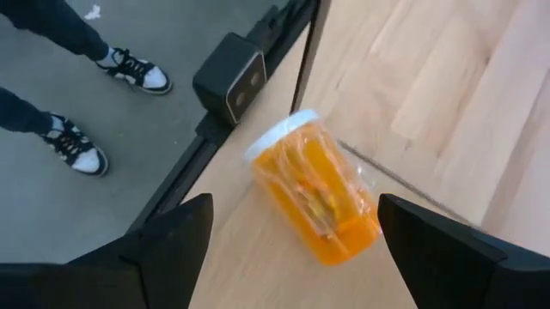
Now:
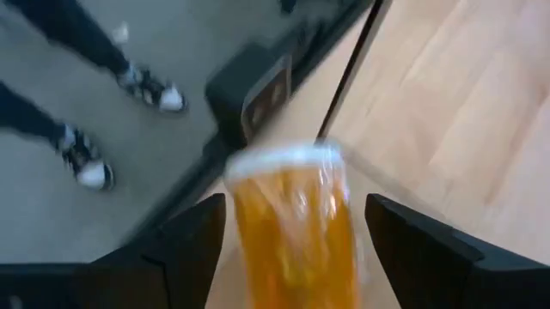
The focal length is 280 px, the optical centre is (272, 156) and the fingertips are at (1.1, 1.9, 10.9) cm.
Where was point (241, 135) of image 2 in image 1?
[229, 118]
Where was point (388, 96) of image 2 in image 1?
[354, 70]
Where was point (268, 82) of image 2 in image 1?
[246, 69]
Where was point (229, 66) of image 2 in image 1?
[211, 59]
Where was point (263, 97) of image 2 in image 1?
[242, 82]
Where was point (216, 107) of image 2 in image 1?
[204, 98]
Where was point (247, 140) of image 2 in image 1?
[234, 121]
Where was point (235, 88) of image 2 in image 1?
[219, 80]
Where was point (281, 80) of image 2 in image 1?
[257, 66]
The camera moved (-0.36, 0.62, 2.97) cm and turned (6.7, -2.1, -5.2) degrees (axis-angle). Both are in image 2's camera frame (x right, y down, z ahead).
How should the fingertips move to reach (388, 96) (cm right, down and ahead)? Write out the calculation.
In image 1: (354, 70)
Lens distortion: small
Corrected for the turn = (354, 70) rotated by (-6.7, 2.1, 5.2) degrees = (369, 112)
Shift in x = 369 - 388 = -19 px
Pixels from centre = 369 - 272 = 97 px
Depth = (focal length * move right - pixels from centre * move ahead) / shift = (280 * (-0.36) - 97 * 2.97) / (-19) = (-100.8 - 288.09) / (-19) = -388.89 / (-19) = 20.5 cm
Right of the camera = (x - centre x) * depth / focal length = (388 - 272) * 20.5 / 280 = 8.5 cm
Down from the camera = (y - centre y) * depth / focal length = (96 - 156) * 20.5 / 280 = -4.4 cm
Offset = (right, down, depth) - fingertips = (8.5, -4.4, 20.5) - (1.1, 1.9, 10.9) = (7.4, -6.3, 9.6) cm
Between the fingers? no
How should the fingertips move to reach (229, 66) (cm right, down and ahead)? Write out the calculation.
In image 1: (211, 59)
Lens distortion: small
Corrected for the turn = (211, 59) rotated by (-6.7, 2.1, 5.2) degrees = (231, 90)
Shift in y = 90 - 66 = 24 px
Pixels from centre = 90 - 156 = -66 px
Depth = (focal length * move down - pixels from centre * move ahead) / shift = (280 * 0.62 - (-66) * 2.97) / 24 = (173.6 - (-196.02)) / 24 = 369.62 / 24 = 15.4 cm
Right of the camera = (x - centre x) * depth / focal length = (229 - 272) * 15.4 / 280 = -2.4 cm
Down from the camera = (y - centre y) * depth / focal length = (66 - 156) * 15.4 / 280 = -5.0 cm
Offset = (right, down, depth) - fingertips = (-2.4, -5.0, 15.4) - (1.1, 1.9, 10.9) = (-3.5, -6.9, 4.5) cm
Between the fingers? no
